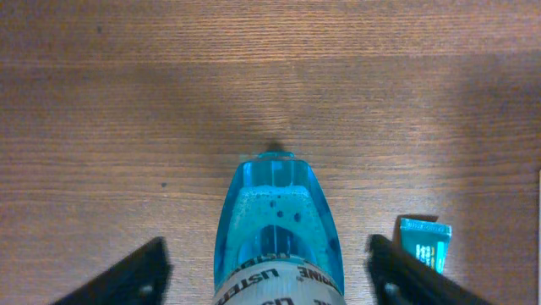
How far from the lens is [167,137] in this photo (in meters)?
0.211

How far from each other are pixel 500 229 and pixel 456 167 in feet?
0.190

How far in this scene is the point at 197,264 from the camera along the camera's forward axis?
0.693 feet

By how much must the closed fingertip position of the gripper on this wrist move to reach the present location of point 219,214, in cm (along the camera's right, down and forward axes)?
(-3.9, 1.3, 11.5)

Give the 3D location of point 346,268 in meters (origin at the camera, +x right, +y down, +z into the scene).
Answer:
(0.057, 0.088, 0.208)

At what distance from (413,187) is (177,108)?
0.190m

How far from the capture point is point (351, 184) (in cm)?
20.7

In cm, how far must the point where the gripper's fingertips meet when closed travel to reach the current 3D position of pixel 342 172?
12.6

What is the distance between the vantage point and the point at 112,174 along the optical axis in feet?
0.695

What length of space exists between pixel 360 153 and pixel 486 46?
123 millimetres

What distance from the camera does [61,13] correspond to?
8.34 inches

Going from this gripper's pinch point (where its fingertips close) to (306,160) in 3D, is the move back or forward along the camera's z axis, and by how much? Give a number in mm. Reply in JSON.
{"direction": "forward", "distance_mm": 113}

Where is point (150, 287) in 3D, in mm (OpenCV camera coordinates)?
(-37, 40, 82)

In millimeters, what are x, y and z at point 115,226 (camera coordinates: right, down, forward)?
(-122, 57, 212)

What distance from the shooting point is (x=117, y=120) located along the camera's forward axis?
0.211 meters

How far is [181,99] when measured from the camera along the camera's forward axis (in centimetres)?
21.0

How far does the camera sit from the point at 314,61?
20.7 centimetres

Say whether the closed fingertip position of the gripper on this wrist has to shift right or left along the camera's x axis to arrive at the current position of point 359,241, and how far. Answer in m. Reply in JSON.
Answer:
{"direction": "right", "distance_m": 0.068}

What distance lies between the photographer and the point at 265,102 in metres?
0.209

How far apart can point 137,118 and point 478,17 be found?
0.269 m

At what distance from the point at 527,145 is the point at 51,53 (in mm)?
370
